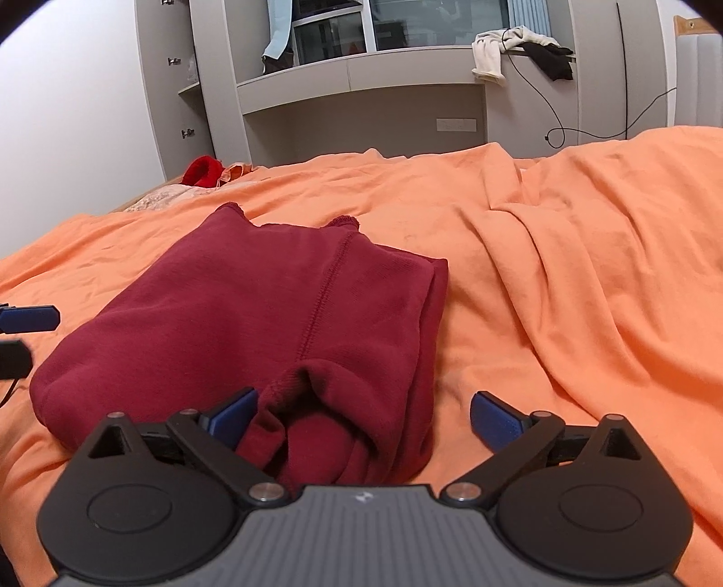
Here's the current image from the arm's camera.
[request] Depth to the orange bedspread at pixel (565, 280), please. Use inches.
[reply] Close to 8.3 in.
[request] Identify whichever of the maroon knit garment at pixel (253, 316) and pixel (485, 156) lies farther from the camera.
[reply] The more distant is pixel (485, 156).
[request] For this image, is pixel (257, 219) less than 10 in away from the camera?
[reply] No.
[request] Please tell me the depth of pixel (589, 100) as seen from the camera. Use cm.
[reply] I'd estimate 111.8 cm.
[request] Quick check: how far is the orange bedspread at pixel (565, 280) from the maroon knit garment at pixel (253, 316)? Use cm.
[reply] Just about 21.5 cm.
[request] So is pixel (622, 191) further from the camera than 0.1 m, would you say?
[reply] Yes.
